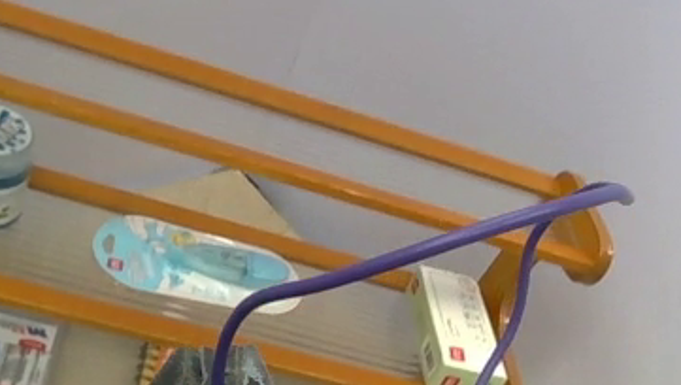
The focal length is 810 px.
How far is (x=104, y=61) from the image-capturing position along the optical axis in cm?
56.5

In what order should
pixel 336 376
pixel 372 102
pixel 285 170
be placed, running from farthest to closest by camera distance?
pixel 372 102 > pixel 336 376 > pixel 285 170

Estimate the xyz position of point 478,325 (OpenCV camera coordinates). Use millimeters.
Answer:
(108, 107, 657)

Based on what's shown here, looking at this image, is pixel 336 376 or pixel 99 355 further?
pixel 99 355

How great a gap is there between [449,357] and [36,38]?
14.86 inches

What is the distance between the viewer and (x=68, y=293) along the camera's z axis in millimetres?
558

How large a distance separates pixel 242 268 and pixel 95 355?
0.180 m

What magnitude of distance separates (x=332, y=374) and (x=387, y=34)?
0.423 metres

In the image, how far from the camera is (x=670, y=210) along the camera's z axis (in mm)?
720

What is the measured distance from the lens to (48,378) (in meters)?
0.641

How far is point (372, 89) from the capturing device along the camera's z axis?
0.914 metres

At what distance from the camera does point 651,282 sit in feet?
2.433

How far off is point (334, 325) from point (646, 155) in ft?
1.017

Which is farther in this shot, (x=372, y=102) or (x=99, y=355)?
(x=372, y=102)

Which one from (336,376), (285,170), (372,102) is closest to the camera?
(285,170)

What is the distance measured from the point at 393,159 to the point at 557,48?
9.45 inches

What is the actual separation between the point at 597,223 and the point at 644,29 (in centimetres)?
19.8

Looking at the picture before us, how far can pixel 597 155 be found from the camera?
29.74 inches

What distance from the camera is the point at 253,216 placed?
0.949 m

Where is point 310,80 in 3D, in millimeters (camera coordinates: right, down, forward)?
(-39, -133, 974)

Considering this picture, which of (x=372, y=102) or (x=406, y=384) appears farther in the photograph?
(x=372, y=102)

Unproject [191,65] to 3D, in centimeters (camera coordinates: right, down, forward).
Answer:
(-10.9, -9.1, 58.2)

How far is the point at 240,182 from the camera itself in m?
0.998
